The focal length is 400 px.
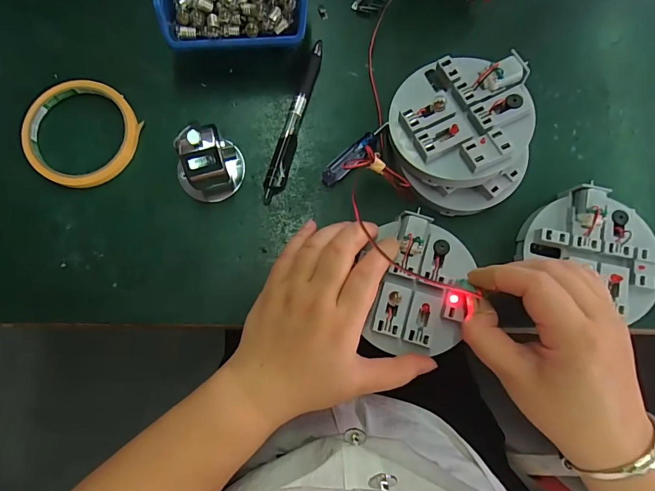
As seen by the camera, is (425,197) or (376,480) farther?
(425,197)

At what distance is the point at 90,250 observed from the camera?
30.5 centimetres

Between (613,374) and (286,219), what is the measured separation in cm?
23.4

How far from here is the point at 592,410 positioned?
0.24 metres

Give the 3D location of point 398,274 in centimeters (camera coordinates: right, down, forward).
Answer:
(5.3, 2.2, 30.5)

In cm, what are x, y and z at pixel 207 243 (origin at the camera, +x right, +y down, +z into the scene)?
(-10.0, -0.2, 31.8)

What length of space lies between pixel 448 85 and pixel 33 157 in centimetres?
33.5

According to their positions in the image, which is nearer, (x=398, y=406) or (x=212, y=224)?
(x=212, y=224)

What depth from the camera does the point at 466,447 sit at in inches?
15.45

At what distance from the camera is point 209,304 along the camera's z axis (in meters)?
0.31

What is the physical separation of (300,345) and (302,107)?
194mm

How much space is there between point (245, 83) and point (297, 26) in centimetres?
6.9

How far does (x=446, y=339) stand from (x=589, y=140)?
0.692 feet

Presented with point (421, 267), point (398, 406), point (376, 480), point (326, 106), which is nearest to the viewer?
point (376, 480)

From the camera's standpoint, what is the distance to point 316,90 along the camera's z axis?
1.128 feet

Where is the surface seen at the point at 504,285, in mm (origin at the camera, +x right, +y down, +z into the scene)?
(111, 25, 260)

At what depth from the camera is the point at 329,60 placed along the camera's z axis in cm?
34.7

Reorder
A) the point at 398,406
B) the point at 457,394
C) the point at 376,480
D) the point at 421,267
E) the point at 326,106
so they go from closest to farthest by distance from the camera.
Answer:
1. the point at 376,480
2. the point at 421,267
3. the point at 326,106
4. the point at 398,406
5. the point at 457,394

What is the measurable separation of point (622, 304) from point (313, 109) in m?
0.28

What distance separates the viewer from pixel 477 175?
297 mm

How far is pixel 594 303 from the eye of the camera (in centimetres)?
24.7

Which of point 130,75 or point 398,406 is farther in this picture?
point 398,406

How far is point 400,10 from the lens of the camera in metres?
0.36
